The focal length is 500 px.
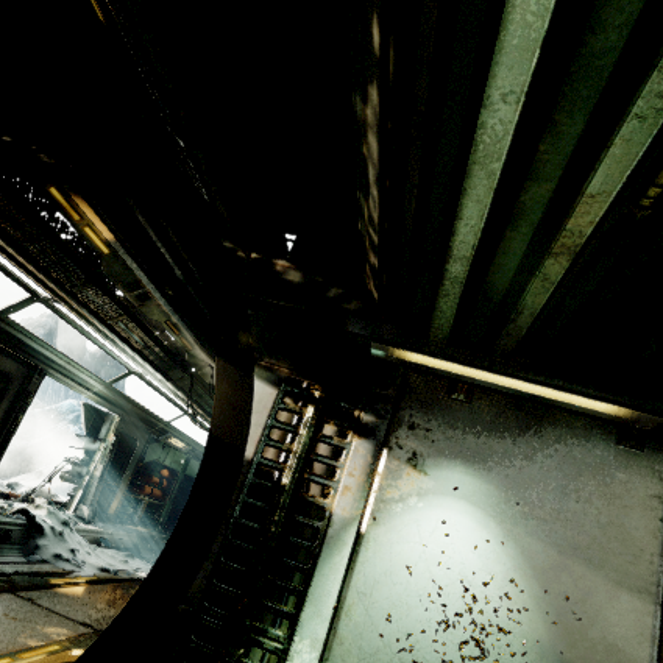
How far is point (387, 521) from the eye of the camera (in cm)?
287

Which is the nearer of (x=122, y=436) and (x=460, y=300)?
(x=460, y=300)

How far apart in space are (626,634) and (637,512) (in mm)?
630

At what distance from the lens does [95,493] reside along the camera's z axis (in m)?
12.5

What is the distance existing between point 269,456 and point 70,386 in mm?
9396

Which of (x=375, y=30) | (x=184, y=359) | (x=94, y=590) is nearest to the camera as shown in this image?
(x=375, y=30)

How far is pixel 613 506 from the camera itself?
2.82m

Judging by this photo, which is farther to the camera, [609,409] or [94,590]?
[94,590]

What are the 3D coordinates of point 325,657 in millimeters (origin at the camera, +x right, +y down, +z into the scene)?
(-38, 1762, 2603)

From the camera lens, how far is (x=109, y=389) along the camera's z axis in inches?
459

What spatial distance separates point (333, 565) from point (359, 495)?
42 centimetres

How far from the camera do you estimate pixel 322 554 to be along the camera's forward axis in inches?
110

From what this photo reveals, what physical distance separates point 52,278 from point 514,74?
7444 millimetres

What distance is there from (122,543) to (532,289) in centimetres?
1332

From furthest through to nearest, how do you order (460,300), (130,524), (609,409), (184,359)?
(130,524)
(184,359)
(609,409)
(460,300)

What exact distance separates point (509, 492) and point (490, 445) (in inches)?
11.2

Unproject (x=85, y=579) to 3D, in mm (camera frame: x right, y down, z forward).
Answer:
(-4229, 4266, 8210)

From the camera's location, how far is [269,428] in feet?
10.4

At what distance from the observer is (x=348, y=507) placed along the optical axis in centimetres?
289

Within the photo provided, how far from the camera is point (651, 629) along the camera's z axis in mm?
2557

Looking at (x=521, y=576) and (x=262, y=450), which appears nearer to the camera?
(x=521, y=576)

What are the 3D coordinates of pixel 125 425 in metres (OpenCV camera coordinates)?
(-5.64, 2.60, 13.33)

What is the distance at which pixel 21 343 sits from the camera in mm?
8969
